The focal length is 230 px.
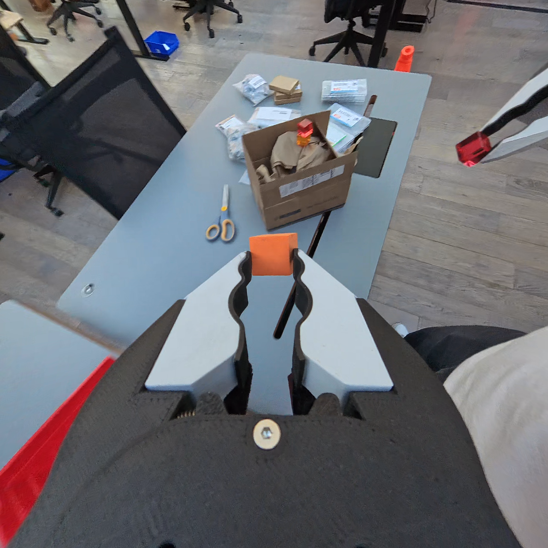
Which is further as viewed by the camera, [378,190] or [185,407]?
[378,190]

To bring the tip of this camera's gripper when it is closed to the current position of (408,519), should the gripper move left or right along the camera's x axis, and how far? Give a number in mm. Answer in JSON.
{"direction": "right", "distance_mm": 24}

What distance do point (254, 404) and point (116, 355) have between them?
0.960ft

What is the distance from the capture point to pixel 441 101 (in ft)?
6.052

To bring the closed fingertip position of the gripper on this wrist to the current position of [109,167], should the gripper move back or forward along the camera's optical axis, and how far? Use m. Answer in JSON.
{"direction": "forward", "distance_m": 0.610}

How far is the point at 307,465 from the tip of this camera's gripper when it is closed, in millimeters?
119

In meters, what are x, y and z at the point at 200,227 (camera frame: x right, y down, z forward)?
(-0.215, -0.137, 0.674)

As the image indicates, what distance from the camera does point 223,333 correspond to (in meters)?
0.079

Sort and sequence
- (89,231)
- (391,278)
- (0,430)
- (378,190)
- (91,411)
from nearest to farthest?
(91,411)
(0,430)
(378,190)
(391,278)
(89,231)

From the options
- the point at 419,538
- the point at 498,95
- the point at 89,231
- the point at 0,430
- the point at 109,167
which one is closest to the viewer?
the point at 419,538

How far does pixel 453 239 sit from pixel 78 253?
2.462 m

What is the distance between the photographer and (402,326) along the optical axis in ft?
3.882

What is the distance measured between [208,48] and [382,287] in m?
3.064

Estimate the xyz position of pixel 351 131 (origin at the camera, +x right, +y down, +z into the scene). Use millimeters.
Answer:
(251, -463, 748)

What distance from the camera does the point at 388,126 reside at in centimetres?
75.7

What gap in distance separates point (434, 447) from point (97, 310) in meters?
0.745

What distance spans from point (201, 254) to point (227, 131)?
44.4 centimetres

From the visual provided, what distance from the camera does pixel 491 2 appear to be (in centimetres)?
229.0

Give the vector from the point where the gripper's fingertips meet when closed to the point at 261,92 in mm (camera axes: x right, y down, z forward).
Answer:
(-46, -661, 705)

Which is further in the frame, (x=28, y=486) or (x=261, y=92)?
(x=261, y=92)

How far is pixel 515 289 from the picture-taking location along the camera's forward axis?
1253mm

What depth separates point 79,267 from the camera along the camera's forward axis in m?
1.565

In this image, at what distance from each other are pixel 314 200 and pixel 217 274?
529 millimetres

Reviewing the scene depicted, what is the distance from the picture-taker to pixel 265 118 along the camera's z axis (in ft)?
2.601

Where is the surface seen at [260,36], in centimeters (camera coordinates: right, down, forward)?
(-14.3, -256.3, 247.7)

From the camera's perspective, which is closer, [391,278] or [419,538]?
[419,538]

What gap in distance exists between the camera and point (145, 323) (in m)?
0.577
